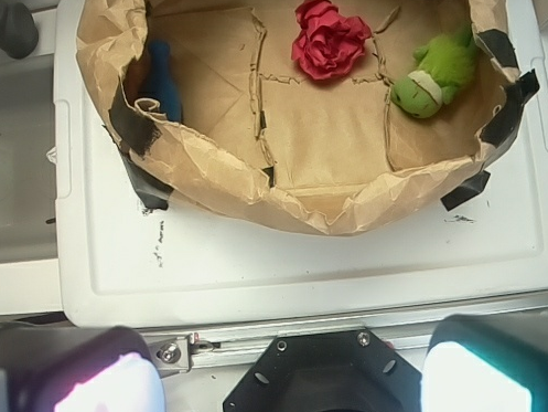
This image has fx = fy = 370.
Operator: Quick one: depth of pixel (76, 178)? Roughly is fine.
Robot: ~12 inches
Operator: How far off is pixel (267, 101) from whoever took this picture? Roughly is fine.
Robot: ~12 inches
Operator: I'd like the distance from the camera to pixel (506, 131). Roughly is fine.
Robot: ~6 inches
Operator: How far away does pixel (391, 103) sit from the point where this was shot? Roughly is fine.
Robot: ~11 inches
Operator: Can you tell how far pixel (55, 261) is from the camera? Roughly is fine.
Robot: ~12 inches
